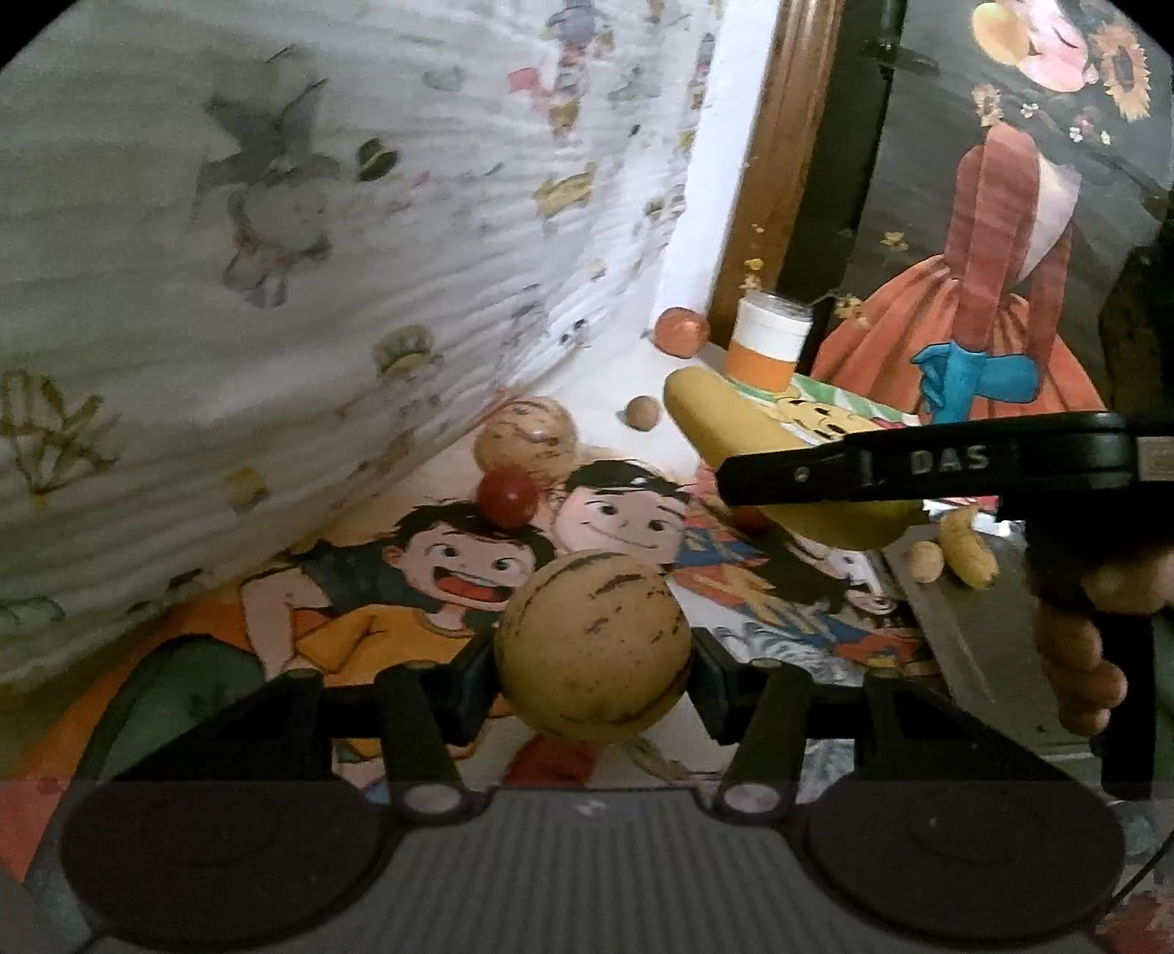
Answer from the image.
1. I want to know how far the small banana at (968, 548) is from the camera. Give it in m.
Around 0.31 m
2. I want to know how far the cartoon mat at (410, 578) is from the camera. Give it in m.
Around 0.21 m
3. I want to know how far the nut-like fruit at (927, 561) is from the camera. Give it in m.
Around 0.30 m
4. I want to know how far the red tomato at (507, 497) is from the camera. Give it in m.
Around 0.25 m
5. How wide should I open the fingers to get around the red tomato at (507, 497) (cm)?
Around 3 cm
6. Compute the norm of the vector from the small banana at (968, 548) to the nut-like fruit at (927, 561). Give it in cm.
Around 5 cm
